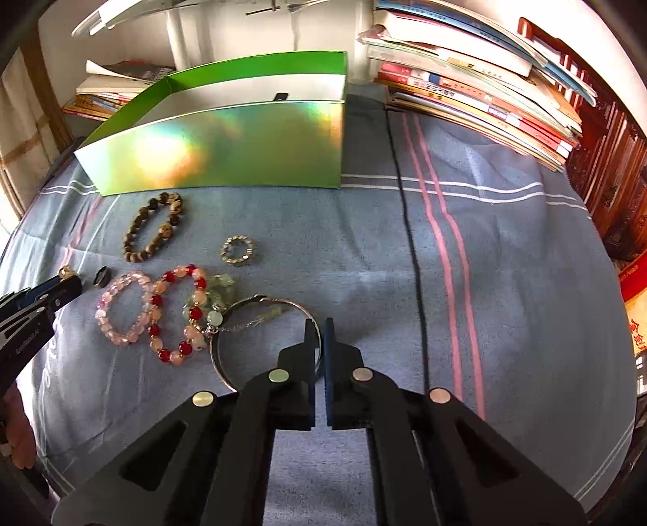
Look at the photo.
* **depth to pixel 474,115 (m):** 0.230
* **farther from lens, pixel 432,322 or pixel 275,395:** pixel 432,322
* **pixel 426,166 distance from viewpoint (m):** 0.204
